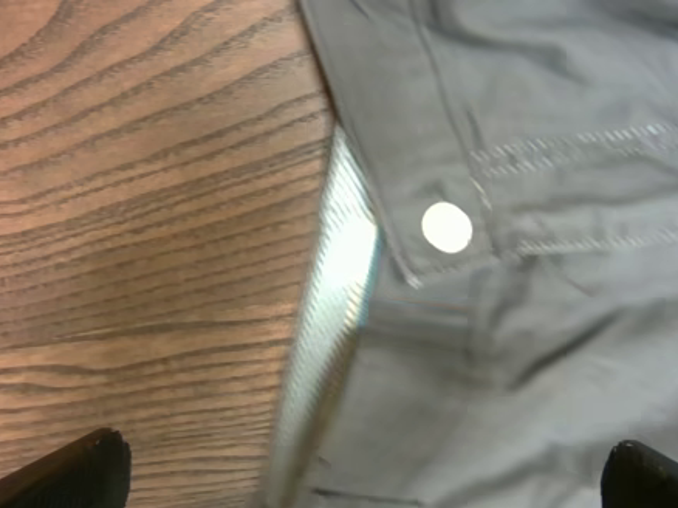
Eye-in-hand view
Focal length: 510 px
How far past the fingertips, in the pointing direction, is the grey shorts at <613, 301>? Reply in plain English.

10.2 centimeters forward.

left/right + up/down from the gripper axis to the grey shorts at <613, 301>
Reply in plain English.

You'd move 9.6 centimeters to the right and 2.1 centimeters down.

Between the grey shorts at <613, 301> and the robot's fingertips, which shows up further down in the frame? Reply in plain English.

The robot's fingertips are further down in the frame.

